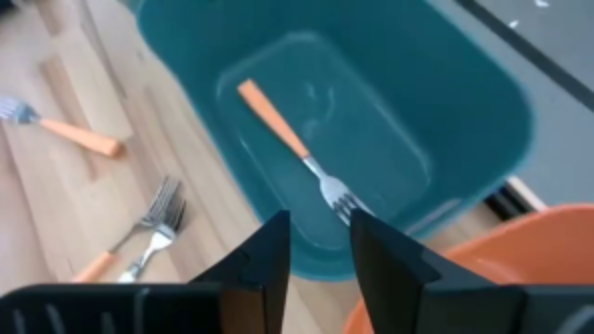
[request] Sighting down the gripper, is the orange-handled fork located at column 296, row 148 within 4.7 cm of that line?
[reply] Yes.
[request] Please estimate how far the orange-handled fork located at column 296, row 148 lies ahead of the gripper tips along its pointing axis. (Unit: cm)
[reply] 19.5 cm.
